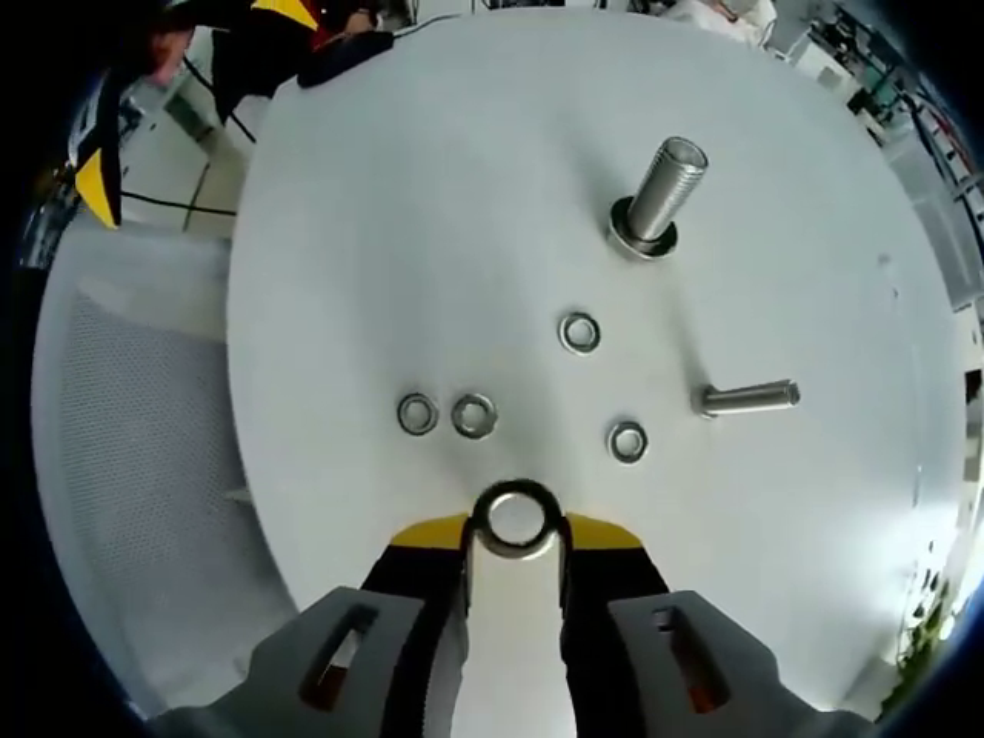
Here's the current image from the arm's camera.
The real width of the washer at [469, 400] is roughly 2.0 centimetres.
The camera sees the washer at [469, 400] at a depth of 14.0 centimetres.
